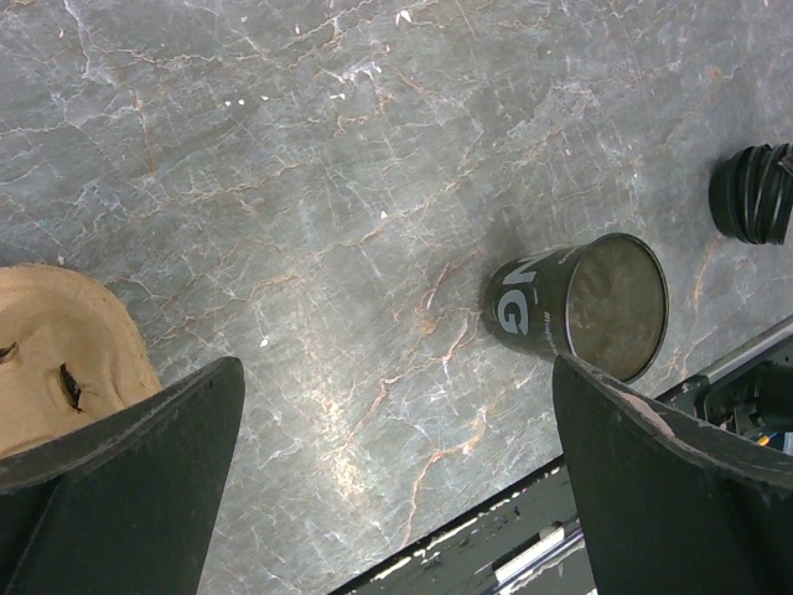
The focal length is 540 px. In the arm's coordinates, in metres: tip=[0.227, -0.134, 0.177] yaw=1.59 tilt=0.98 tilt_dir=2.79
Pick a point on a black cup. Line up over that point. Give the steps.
Black cup: pixel (574, 303)
Spot straight below the gripper: (254, 333)
Error right in the image ≈ 0.150 m
Error up in the image ≈ 0.017 m
Image right, in the arm's axes = (cos(yaw), sin(yaw)) = (cos(1.59), sin(1.59)) = (-0.019, 1.000)
Image up, in the arm's axes = (-sin(yaw), cos(yaw)) = (-1.000, -0.019)
Move = error right × image right + error up × image up = 0.150 × (-0.019, 1.000) + 0.017 × (-1.000, -0.019) = (-0.020, 0.150) m
Goal = tip + move = (0.227, -0.134) + (-0.020, 0.150) = (0.207, 0.016) m
Distance to move = √((-0.020)² + 0.150²) = 0.151 m
Lined up to begin with (within 0.02 m)? 0.151 ≥ 0.02, so no
